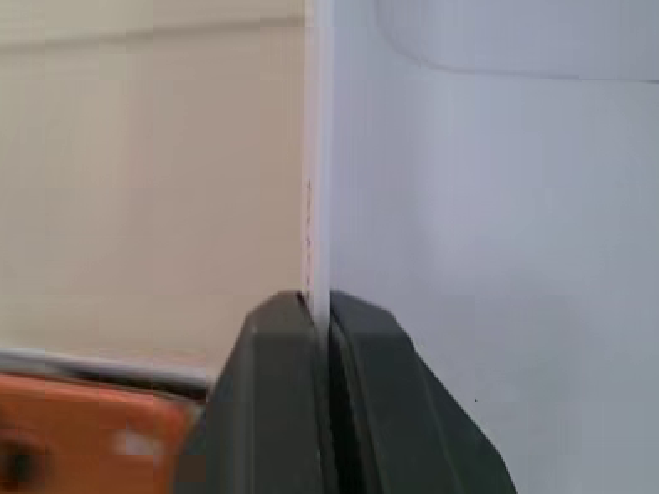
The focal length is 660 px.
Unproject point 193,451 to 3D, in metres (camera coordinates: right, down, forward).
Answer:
(-0.014, 0.020, 0.065)

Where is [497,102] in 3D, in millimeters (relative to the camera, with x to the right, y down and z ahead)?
(31, -27, 129)

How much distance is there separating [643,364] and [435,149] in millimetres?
52

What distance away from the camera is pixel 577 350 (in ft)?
0.390

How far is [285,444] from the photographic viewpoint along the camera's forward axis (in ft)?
0.202

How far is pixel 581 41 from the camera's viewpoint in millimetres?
137

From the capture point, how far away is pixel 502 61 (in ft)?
0.431

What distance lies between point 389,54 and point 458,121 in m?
0.018

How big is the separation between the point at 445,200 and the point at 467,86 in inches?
0.91

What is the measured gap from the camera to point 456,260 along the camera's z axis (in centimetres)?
12.0

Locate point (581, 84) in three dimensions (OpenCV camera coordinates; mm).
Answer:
(48, -31, 135)

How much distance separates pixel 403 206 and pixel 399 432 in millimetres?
62

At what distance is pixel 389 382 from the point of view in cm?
7.0

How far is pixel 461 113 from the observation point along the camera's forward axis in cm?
12.7

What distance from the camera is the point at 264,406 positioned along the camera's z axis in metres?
0.065

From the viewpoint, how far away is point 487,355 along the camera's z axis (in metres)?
0.116

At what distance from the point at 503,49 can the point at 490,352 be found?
0.058 metres

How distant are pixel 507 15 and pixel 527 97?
17mm
